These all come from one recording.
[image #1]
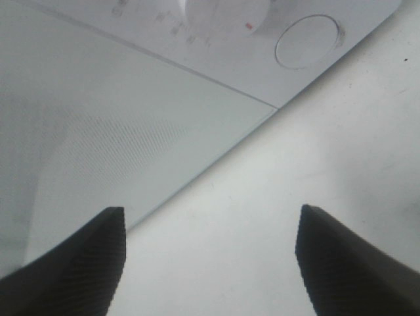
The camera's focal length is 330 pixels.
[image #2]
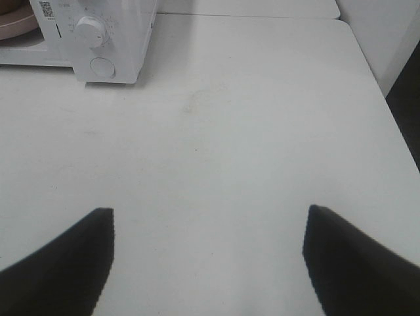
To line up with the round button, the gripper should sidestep left.
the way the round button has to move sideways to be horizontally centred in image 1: left.
